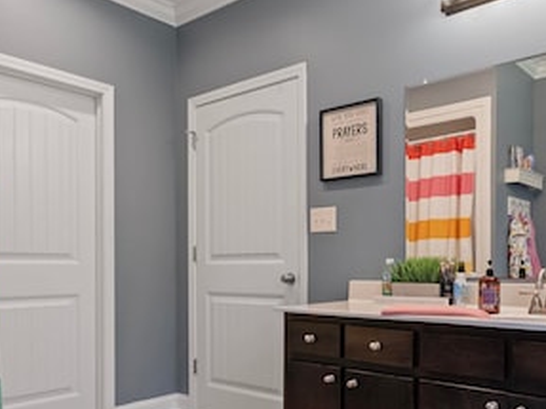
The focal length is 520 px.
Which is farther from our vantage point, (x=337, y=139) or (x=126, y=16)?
(x=126, y=16)

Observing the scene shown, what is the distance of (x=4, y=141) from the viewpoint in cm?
317

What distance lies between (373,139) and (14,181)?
78.5 inches

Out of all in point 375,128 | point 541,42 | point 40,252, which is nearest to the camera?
point 541,42

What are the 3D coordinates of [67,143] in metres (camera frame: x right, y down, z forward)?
(-1.19, -0.33, 3.40)

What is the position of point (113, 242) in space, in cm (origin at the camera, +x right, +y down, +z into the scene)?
(-97, 26, 344)

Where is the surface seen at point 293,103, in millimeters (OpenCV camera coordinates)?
(144, -563, 3123)

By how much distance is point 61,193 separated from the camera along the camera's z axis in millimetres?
3328

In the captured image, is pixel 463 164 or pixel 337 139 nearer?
pixel 463 164

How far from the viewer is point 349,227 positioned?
278 centimetres

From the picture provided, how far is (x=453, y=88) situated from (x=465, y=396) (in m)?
1.43

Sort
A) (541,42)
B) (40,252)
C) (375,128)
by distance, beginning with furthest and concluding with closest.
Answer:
(40,252) → (375,128) → (541,42)

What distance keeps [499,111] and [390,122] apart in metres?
0.57

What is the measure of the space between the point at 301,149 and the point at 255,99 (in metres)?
0.51

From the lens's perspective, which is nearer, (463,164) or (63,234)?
(463,164)

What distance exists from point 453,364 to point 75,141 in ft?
8.73

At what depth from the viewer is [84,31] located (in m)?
3.52

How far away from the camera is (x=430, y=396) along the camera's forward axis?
172cm

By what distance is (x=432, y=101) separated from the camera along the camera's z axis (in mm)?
2478

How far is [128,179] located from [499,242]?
2.39m

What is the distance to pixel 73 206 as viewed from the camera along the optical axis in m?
3.37

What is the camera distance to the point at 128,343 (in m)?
3.46

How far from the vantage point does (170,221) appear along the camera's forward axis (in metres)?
3.77
